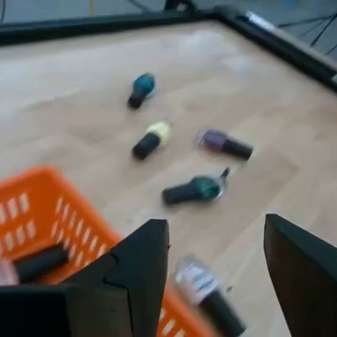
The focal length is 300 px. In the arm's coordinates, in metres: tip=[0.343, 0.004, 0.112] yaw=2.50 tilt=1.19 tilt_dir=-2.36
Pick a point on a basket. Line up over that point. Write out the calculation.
Basket: at (46, 197)
Where the gripper would land: (138, 336)
Gap right in the image ~ -0.076 m
Gap up in the image ~ 0.062 m
Image right, in the arm's axes = (cos(yaw), sin(yaw)) = (cos(2.50), sin(2.50)) = (-0.801, 0.598)
Image up, in the arm's axes = (-sin(yaw), cos(yaw)) = (-0.598, -0.801)
Move = gap right * image right + gap up * image up = -0.076 * (-0.801, 0.598) + 0.062 * (-0.598, -0.801) = (0.024, -0.095) m
Goal = tip + move = (0.343, 0.004) + (0.024, -0.095) = (0.367, -0.091) m
Length of the move = sqrt(0.024**2 + (-0.095)**2) = 0.098 m
Lined up before the move (within 0.02 m)? 0.098 >= 0.02, so no
